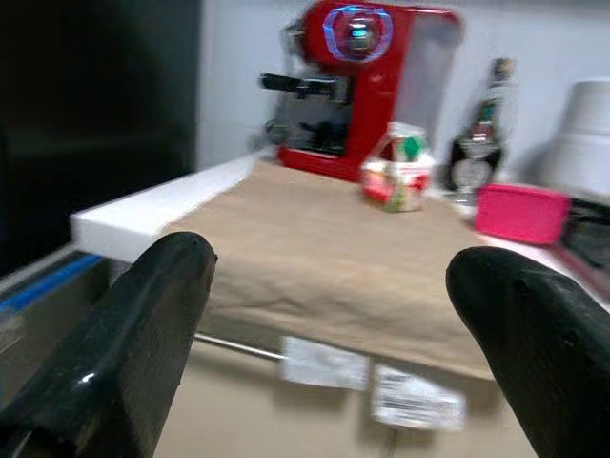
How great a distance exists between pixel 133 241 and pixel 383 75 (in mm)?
441

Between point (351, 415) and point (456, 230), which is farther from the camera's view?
point (456, 230)

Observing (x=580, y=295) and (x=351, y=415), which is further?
(x=351, y=415)

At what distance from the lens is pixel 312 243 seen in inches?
14.64

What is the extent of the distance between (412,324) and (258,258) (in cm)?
13.7

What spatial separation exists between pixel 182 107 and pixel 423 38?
0.47 meters

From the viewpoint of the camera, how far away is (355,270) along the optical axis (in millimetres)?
328

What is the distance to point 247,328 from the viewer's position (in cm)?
34.7

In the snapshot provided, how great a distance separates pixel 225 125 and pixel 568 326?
902mm

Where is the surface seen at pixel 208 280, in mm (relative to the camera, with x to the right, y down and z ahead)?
(-24, 14, 100)

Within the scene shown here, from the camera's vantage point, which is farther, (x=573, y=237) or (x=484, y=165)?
(x=484, y=165)

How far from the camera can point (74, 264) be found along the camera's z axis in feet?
1.43

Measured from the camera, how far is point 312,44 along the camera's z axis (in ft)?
1.99

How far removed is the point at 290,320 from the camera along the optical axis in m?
0.33

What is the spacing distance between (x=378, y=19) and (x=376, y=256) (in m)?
0.39

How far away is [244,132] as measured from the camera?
895 millimetres

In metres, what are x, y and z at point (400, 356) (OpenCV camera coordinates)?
(0.080, 0.108, 0.315)

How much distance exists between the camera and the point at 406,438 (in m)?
0.38

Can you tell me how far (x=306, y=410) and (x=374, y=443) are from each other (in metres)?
0.07

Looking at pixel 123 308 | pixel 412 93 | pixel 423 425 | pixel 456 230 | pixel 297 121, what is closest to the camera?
pixel 123 308

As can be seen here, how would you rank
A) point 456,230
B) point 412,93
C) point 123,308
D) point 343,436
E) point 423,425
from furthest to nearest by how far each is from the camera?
point 412,93
point 456,230
point 343,436
point 423,425
point 123,308

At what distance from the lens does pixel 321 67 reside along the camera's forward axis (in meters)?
0.64

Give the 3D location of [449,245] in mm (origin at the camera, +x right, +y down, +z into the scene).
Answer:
(162, 23, 425)
